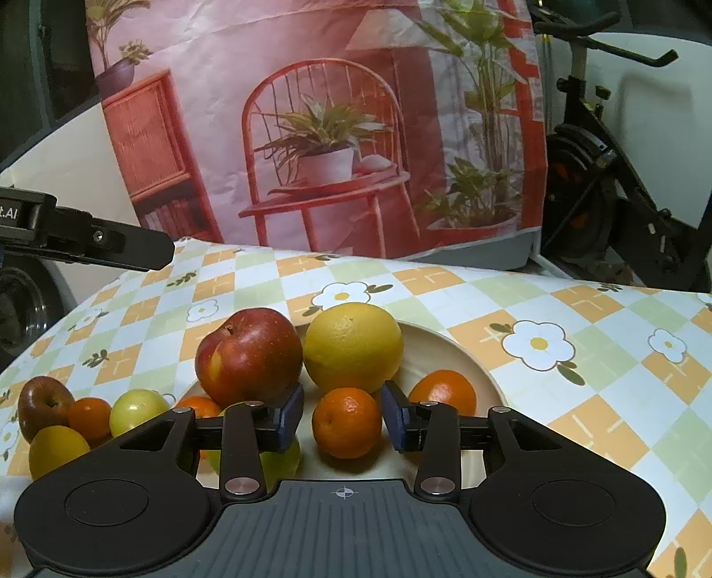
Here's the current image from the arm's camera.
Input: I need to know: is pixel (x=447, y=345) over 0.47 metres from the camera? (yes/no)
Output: no
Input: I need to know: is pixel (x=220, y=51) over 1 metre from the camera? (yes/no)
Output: no
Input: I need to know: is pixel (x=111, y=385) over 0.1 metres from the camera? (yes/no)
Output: yes
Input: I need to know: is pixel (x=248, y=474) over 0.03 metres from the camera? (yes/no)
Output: yes
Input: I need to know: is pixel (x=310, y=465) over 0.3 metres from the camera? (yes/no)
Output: no
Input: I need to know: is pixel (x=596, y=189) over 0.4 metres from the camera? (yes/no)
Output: yes
